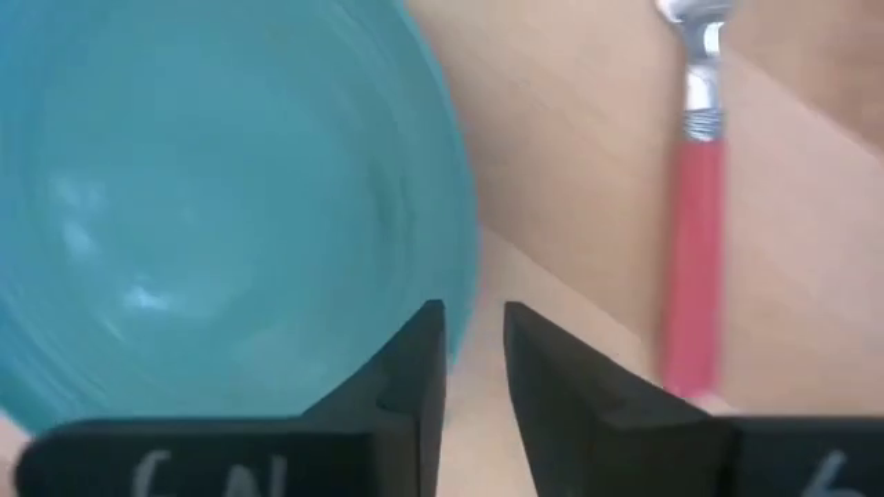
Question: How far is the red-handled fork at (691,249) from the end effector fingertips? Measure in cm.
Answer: ~9.3 cm

